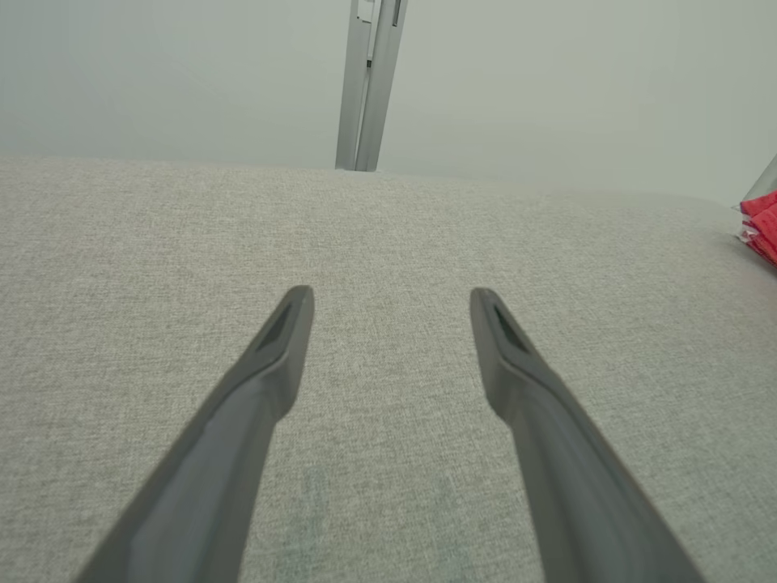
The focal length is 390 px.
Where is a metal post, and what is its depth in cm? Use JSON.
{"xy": [370, 80], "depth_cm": 61.8}
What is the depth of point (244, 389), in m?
0.071
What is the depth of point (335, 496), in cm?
14.3
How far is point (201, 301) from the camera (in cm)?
20.3
